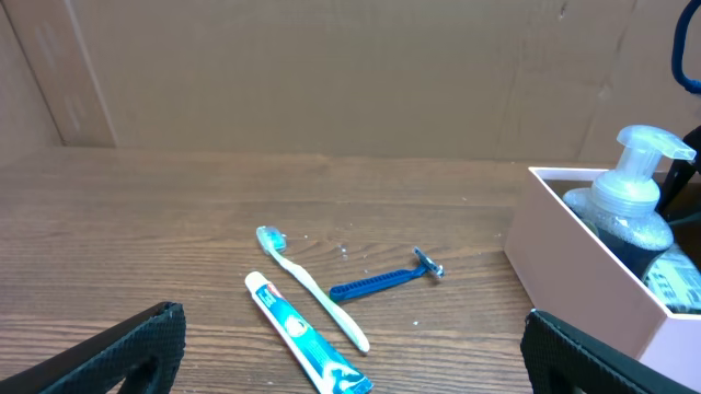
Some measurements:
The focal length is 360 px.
To be in line with the bottle @ <615, 204>, the fingertips should slide 19.2 cm to the right.
From the end effector fingertips to the toothbrush @ <274, 244> it is 29.4 cm.
In the gripper's forward direction, the gap from the tips to the bottle @ <615, 204> measures 15.9 cm.
